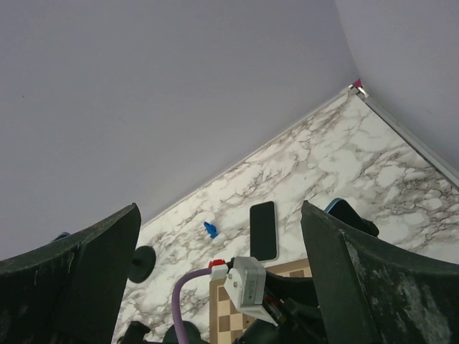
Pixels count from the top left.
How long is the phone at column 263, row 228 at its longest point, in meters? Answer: 0.142 meters
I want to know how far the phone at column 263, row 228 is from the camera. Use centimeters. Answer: 67.7 centimeters
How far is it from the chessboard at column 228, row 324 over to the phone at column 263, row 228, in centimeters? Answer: 22.1 centimeters
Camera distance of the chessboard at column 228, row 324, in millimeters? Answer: 591 millimeters
